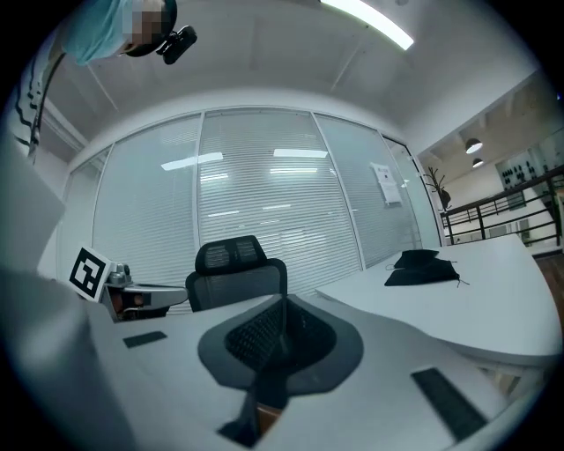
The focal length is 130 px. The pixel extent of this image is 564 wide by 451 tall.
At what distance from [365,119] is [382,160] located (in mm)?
767

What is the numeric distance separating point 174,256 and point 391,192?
196.5cm

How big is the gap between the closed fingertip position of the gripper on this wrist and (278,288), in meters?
0.583

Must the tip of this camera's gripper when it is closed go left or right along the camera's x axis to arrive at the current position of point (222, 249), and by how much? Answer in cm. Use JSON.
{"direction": "left", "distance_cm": 30.9}

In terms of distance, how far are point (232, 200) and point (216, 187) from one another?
0.490ft

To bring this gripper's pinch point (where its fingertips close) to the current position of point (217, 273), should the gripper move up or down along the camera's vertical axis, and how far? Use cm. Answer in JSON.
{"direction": "down", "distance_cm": 17.7}

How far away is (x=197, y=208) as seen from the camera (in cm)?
75.7

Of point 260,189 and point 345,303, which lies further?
point 260,189

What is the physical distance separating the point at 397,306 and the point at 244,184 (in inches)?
39.79

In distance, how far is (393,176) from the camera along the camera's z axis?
1265 millimetres

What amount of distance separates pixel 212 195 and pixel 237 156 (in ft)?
1.168

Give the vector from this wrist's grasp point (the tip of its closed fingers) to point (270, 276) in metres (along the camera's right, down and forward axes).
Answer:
(-0.060, 0.188, 0.540)

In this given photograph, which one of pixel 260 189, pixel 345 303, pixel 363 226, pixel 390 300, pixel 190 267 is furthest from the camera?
pixel 363 226

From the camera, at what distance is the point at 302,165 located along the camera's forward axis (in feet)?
3.239

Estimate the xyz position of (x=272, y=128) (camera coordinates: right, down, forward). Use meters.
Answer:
(-0.095, -0.891, 1.019)

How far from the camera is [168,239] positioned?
67.7 centimetres

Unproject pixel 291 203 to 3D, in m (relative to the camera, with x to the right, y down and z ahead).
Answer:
(0.053, -0.172, 0.896)

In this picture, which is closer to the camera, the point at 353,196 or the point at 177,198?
the point at 177,198

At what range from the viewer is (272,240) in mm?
816

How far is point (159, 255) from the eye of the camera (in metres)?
0.642

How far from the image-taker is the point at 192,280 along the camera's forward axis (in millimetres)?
578

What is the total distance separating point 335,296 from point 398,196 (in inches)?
54.12

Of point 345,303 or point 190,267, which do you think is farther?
point 190,267

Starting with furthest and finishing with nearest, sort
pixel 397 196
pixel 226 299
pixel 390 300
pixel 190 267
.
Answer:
pixel 397 196 > pixel 190 267 > pixel 226 299 > pixel 390 300

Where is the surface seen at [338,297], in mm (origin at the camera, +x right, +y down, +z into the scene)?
(269, 336, 580)

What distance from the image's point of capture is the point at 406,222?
1158 mm

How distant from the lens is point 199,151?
83.2cm
